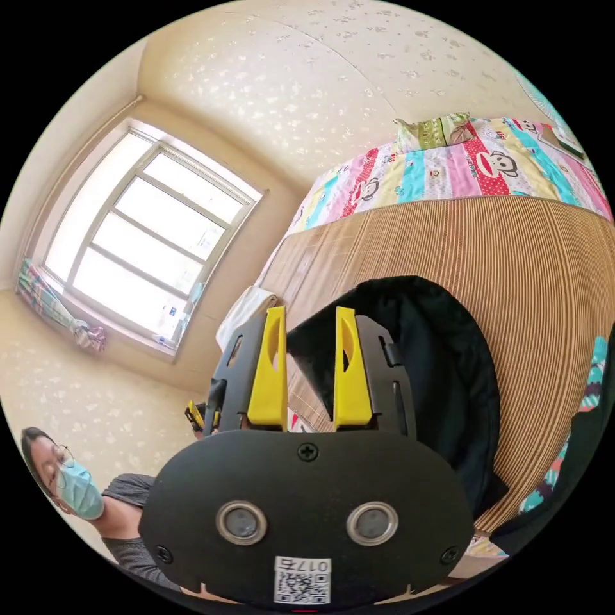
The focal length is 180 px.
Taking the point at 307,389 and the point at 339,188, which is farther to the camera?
the point at 339,188

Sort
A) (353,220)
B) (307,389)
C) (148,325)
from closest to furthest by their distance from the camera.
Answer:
(307,389) → (353,220) → (148,325)

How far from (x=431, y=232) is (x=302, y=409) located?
2.652 feet

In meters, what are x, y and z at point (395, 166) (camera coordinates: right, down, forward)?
(0.566, -0.934, 0.806)

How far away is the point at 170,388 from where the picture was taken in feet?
5.492

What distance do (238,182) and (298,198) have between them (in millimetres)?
817

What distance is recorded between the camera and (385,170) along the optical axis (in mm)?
855

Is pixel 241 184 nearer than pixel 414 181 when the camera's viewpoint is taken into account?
No

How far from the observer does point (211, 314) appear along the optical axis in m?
1.871

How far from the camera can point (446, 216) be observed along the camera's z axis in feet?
1.574

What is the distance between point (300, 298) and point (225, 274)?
4.389 ft

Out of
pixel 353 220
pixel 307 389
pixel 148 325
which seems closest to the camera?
pixel 307 389

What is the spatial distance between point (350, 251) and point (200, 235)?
6.435 ft

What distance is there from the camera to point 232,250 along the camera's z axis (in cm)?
187.2

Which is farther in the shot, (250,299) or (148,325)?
(148,325)

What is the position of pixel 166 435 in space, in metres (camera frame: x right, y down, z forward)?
(-1.185, 1.028, 1.010)

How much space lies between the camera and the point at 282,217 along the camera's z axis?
81.14 inches

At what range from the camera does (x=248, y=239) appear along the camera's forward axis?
6.333ft

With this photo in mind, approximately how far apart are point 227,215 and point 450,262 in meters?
2.381

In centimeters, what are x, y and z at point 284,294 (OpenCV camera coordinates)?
(-13.7, -12.3, 109.5)

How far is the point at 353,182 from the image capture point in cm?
108.0

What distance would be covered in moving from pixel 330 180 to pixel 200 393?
2865mm

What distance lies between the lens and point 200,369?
191.0 cm
